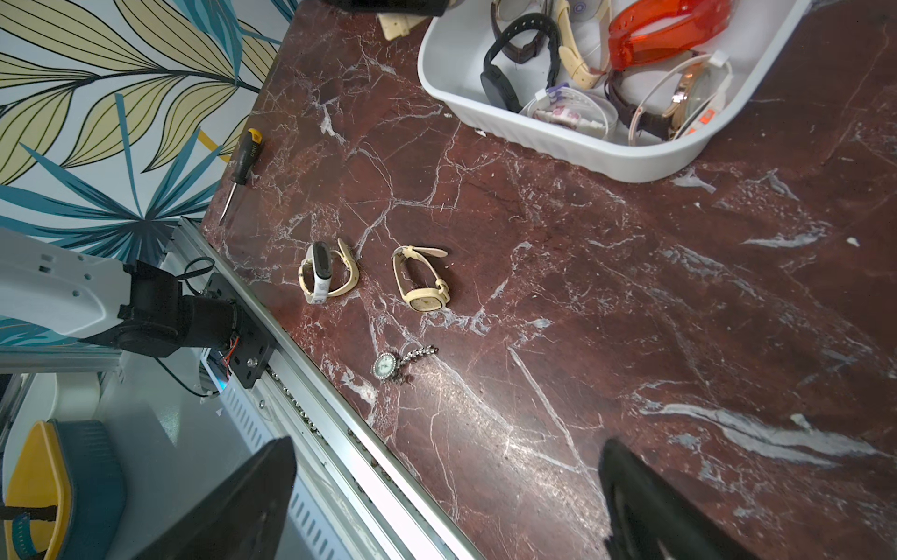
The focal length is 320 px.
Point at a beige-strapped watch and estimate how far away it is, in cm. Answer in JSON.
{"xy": [425, 300], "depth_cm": 28.6}
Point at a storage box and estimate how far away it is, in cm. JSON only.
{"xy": [459, 39], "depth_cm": 30.8}
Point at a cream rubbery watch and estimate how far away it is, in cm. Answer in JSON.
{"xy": [584, 74], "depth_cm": 25.4}
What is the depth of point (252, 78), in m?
0.613
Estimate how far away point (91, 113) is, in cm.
47.9
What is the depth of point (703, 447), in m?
0.196
